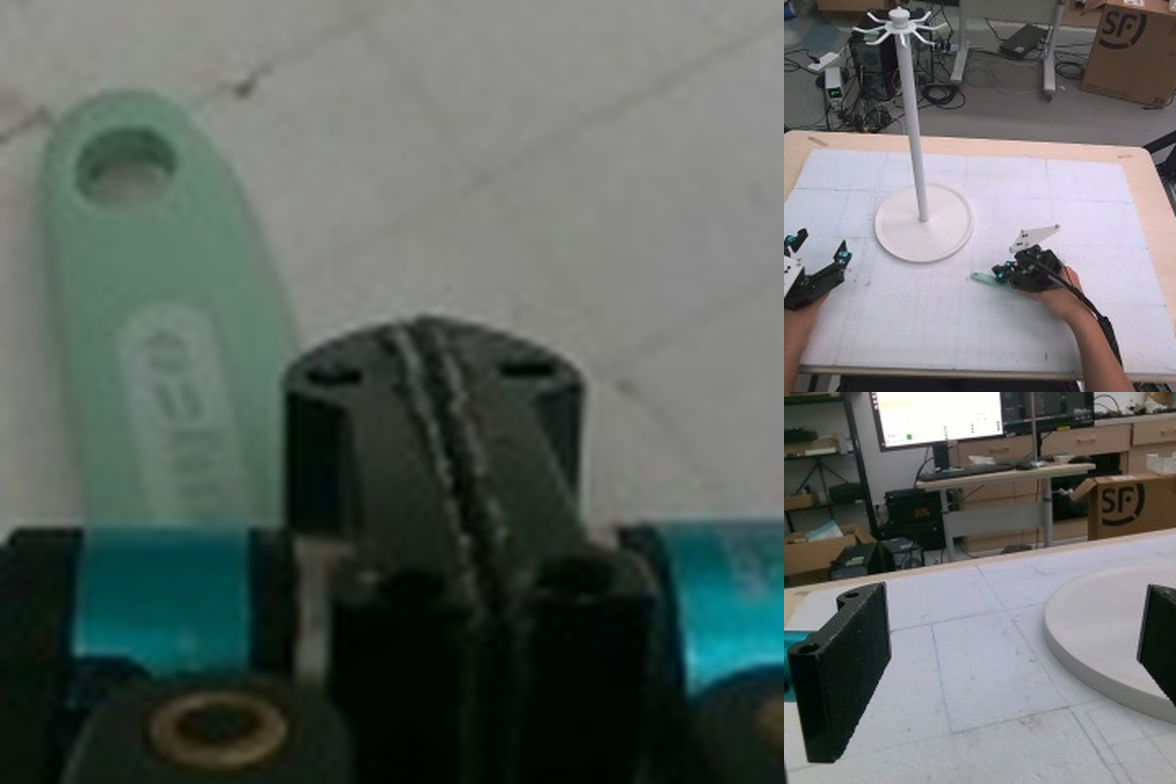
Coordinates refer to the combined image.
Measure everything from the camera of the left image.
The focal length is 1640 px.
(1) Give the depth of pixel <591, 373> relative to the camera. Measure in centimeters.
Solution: It's about 13 cm away.
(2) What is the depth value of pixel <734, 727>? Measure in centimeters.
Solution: The depth is 7 cm.
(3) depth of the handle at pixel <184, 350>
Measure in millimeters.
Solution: It's roughly 128 mm from the lens.
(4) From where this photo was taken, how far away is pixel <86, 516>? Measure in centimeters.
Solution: That's 12 cm.
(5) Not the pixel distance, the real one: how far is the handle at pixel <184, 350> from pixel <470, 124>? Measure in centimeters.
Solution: It's about 3 cm.
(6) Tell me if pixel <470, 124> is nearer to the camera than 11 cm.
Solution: Nope
